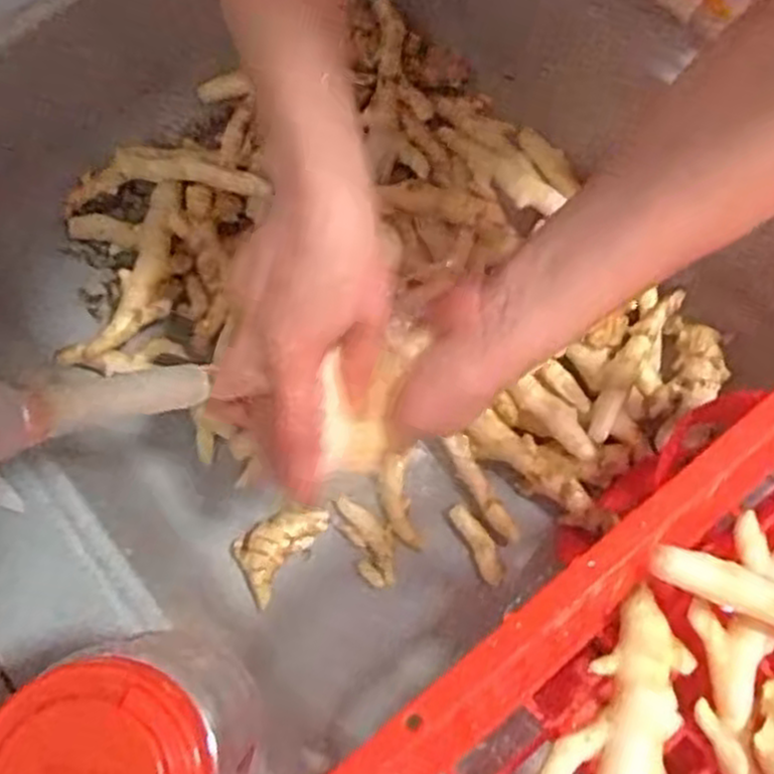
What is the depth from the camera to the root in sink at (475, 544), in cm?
58.4
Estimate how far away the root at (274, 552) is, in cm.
58.0
